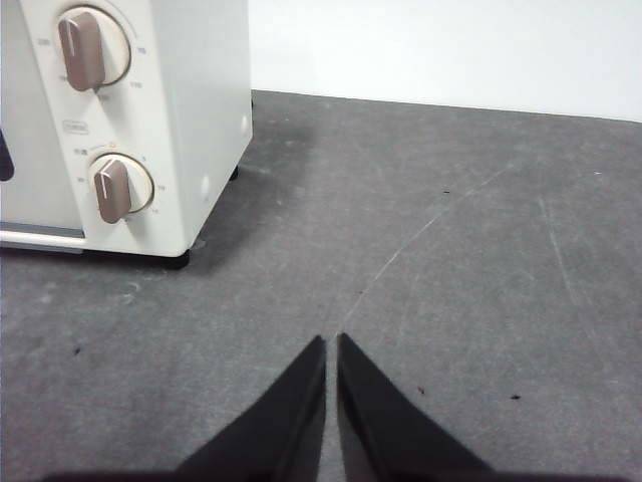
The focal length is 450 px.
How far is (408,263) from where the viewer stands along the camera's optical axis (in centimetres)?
35.2

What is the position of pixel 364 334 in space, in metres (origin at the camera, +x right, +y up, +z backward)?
(0.023, -0.060, -0.286)

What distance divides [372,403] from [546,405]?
211 millimetres

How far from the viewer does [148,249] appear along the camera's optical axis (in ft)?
0.954

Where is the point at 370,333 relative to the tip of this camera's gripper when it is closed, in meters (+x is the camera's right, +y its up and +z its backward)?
(0.025, -0.030, -0.164)

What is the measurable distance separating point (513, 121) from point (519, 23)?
0.129m

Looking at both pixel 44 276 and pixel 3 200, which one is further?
pixel 44 276

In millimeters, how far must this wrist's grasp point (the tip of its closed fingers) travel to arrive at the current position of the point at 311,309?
180

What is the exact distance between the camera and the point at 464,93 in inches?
26.86

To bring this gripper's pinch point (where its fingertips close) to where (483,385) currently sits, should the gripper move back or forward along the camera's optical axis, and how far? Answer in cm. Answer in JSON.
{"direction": "forward", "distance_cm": 13.7}

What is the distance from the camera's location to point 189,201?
285mm

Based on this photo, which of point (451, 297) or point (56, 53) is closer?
point (56, 53)

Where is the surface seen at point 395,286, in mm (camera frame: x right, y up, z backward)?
(48, -34, -328)

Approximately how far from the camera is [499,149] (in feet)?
1.852

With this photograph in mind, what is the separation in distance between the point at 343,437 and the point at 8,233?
0.944ft

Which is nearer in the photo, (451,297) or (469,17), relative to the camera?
(451,297)

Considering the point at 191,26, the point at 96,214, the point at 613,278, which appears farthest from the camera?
the point at 613,278

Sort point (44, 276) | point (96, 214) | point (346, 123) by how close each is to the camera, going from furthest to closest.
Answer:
point (346, 123)
point (44, 276)
point (96, 214)

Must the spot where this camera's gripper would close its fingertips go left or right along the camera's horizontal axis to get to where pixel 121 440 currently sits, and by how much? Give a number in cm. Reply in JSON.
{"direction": "left", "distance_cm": 10.0}

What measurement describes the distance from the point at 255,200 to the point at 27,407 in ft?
0.786

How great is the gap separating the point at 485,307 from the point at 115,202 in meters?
0.245

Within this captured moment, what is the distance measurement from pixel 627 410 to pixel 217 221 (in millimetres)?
312

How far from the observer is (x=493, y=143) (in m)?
0.580

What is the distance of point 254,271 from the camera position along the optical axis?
1.085 ft

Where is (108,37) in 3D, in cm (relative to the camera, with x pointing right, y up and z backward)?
(-10.5, 9.7, -21.8)

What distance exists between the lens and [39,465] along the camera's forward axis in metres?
0.204

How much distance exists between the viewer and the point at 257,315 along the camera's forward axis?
0.962 ft
